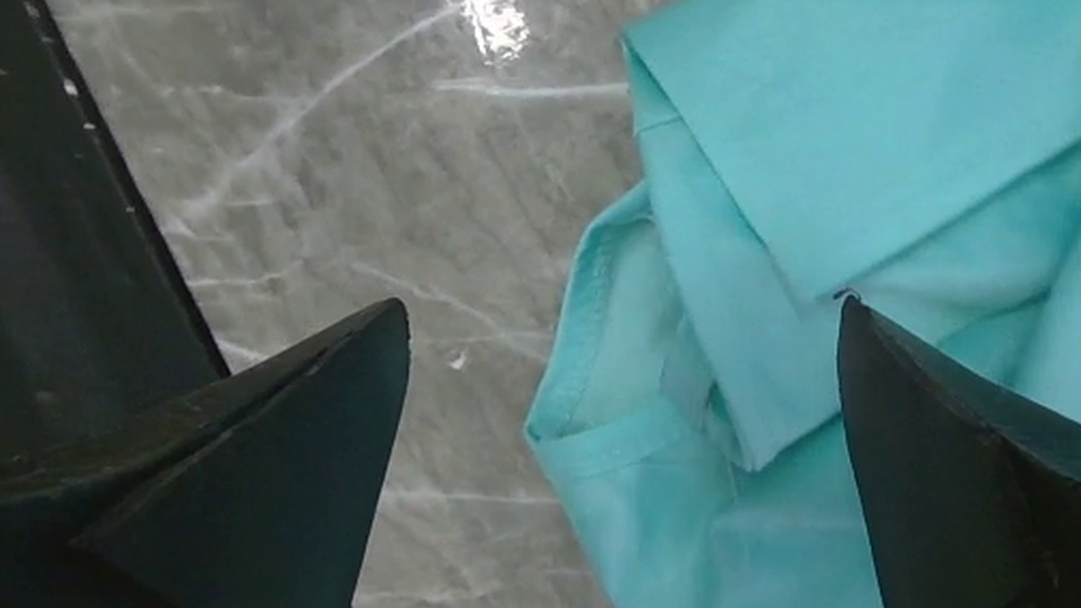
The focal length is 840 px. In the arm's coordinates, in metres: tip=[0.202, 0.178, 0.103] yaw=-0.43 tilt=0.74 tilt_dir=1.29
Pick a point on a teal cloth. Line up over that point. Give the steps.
Teal cloth: pixel (1005, 105)
Where the gripper would land: (660, 260)
Gap right in the picture ≈ 0.082 m
Gap up in the picture ≈ 0.038 m
Picture right, in the arm's axes = (cos(yaw), sin(yaw)) = (cos(-0.43), sin(-0.43)) = (0.909, -0.417)
Picture up, in the arm's axes = (-sin(yaw), cos(yaw)) = (0.417, 0.909)
Move = gap right * picture right + gap up * picture up = 0.082 * (0.909, -0.417) + 0.038 * (0.417, 0.909) = (0.090, 0.000) m
Target = tip + move = (0.202, 0.178) + (0.090, 0.000) = (0.292, 0.178) m
Distance to move = sqrt(0.090^2 + 0.000^2) = 0.090 m
Lined up before moving (within 0.02 m)? 0.090 >= 0.02, so no
